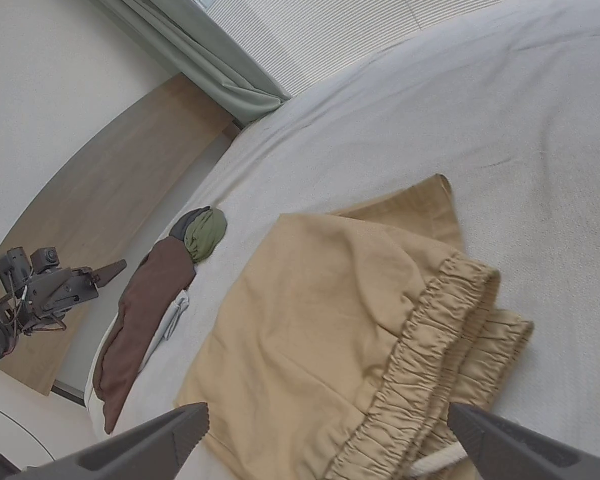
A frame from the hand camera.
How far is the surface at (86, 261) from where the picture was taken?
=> 79.7 centimeters.
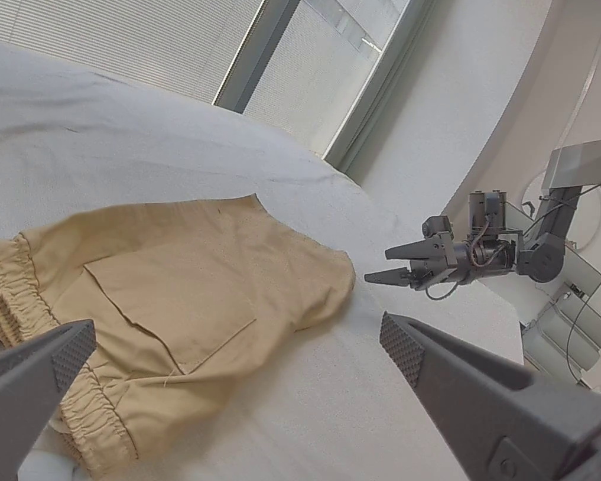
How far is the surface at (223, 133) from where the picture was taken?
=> 92.7 centimeters.
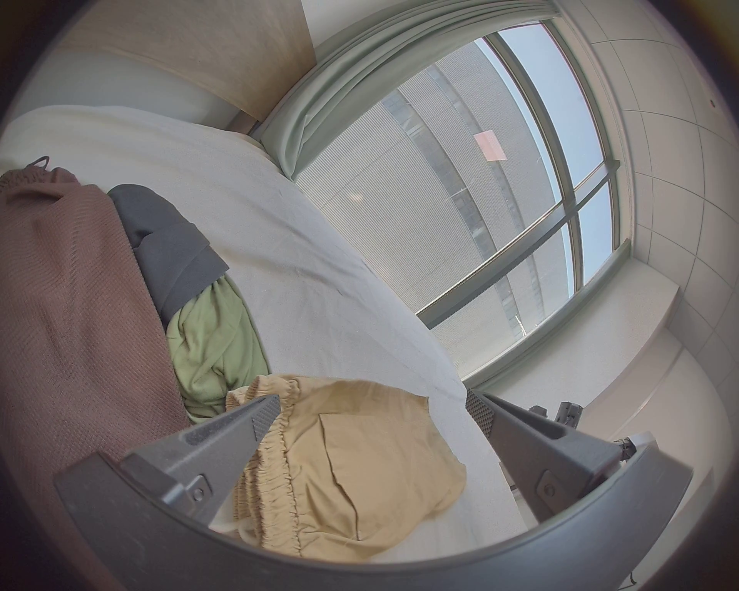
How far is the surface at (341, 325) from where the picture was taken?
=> 40.5 centimeters.
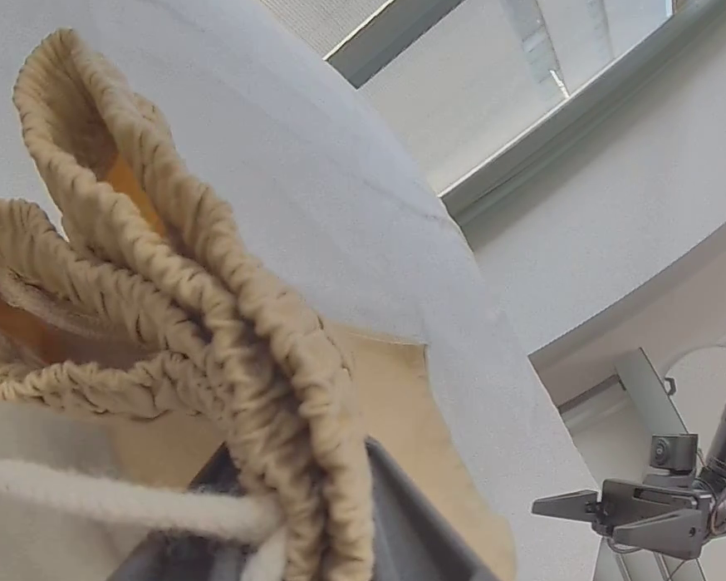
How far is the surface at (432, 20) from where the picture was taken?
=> 127.4 centimeters.
